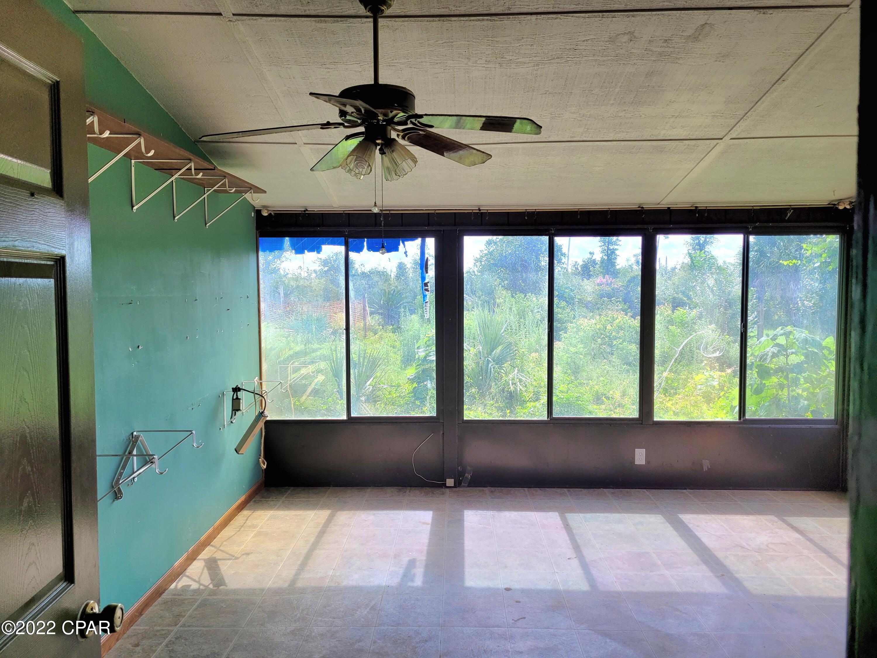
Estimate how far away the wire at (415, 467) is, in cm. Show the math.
Endpoints: (429, 434), (440, 484)
True span ≈ 40.2 cm
Span in pixels = √((440 − 429)² + (484 − 434)²) = 51 px
Focal length ≈ 660 px
Depth = focal length × true span ÷ span in pixels = 660 × 40.2 ÷ 51 = 520.2 cm
